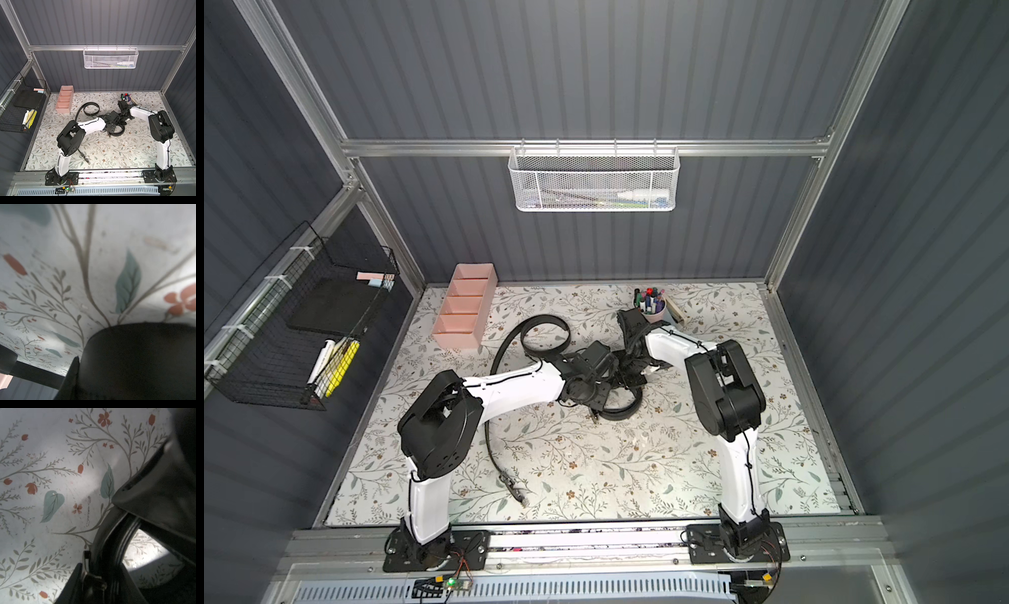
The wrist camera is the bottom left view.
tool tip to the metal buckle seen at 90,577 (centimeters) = 1.8
